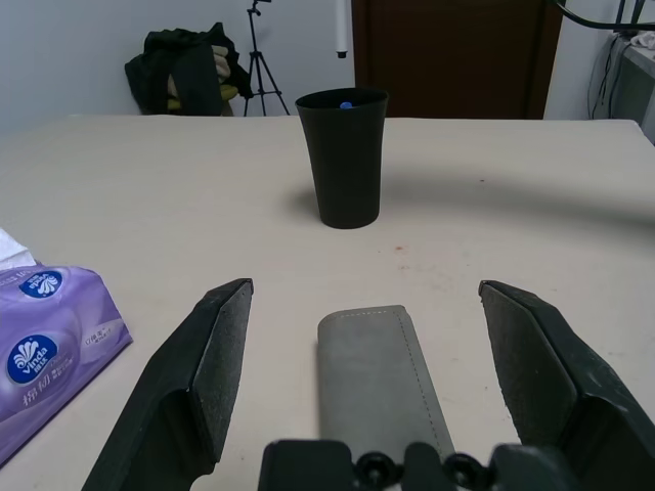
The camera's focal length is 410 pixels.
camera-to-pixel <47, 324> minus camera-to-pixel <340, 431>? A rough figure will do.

4cm.

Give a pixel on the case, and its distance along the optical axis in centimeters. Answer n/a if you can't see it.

<379, 378>, 20cm

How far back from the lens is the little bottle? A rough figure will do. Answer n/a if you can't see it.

n/a

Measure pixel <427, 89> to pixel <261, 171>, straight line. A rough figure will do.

182cm.

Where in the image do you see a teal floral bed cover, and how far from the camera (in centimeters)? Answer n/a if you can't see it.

n/a

